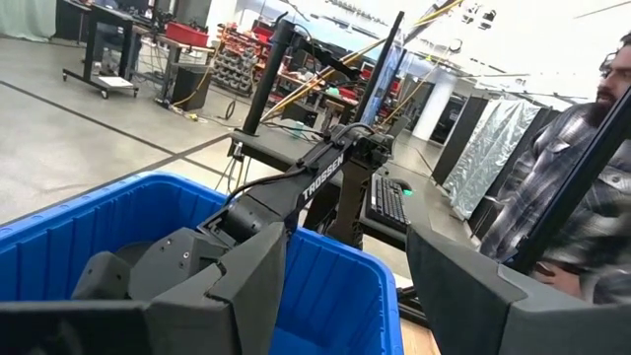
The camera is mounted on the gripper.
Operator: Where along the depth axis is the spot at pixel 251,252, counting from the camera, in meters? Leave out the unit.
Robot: 0.079
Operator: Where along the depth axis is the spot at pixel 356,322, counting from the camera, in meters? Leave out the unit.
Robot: 0.507
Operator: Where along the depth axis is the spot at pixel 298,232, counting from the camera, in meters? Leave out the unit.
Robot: 0.535
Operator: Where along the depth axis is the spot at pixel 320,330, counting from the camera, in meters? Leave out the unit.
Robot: 0.578
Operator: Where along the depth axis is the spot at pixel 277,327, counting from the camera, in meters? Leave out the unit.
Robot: 0.596
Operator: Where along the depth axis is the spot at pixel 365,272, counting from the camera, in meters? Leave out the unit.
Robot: 0.517
